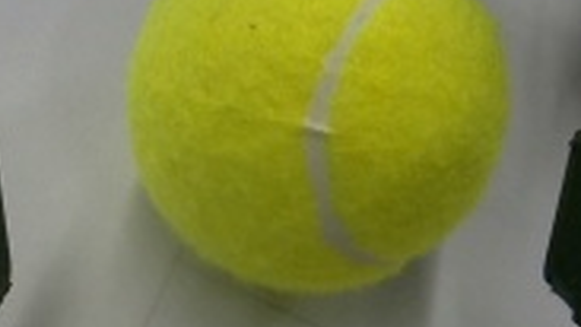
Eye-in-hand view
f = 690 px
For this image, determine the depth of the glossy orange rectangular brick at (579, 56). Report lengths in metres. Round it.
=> not found
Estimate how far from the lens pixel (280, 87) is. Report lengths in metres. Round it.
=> ~0.10 m
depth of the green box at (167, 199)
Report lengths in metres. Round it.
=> not visible
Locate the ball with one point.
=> (319, 96)
